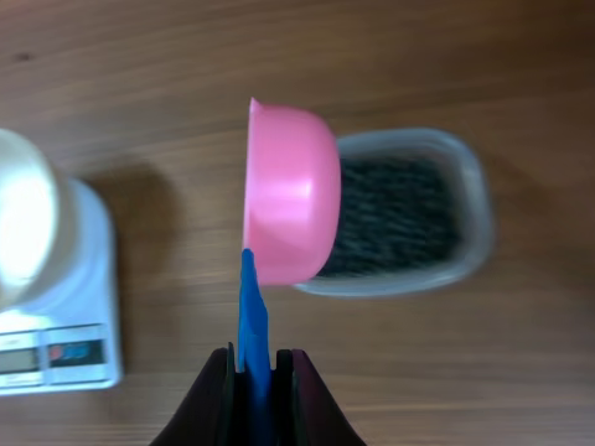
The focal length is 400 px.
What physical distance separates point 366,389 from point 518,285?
15.7 centimetres

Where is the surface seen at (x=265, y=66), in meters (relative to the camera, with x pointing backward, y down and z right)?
(-0.415, -0.163, -0.034)

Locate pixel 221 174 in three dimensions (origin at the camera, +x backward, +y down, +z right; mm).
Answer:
(-402, -50, -78)

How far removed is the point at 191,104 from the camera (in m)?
0.419

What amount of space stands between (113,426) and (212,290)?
16.6cm

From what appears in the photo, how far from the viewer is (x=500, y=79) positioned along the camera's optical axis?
15.13 inches

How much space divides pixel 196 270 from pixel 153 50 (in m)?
0.253

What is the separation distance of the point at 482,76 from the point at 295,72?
17.6cm

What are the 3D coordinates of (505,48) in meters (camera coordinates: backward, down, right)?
(-0.388, -0.162, 0.191)

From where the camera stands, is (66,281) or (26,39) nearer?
(66,281)

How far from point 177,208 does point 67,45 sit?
0.827ft

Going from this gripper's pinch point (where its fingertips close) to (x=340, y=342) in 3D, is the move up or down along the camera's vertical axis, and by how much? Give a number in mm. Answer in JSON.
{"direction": "down", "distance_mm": 73}

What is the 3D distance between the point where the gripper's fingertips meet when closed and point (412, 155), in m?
0.272

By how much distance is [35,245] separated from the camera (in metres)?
0.370

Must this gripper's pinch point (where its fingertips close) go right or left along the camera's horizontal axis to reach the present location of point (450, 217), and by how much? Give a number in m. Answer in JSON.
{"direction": "right", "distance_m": 0.128}

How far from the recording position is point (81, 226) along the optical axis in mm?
355

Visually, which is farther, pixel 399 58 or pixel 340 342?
pixel 399 58

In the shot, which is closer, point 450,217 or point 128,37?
point 450,217

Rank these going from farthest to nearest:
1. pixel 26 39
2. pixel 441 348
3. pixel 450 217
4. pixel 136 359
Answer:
1. pixel 26 39
2. pixel 136 359
3. pixel 441 348
4. pixel 450 217

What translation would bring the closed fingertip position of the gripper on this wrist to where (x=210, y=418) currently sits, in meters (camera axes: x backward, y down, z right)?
(0.032, -0.004, -0.005)

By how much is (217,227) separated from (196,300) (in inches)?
2.93

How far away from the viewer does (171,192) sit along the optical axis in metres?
0.406

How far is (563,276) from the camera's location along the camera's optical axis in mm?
353

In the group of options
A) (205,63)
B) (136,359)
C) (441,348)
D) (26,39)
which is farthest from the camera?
(26,39)

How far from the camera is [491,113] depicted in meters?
0.380

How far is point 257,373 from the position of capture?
0.080 meters

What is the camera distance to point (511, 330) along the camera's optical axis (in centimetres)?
35.1
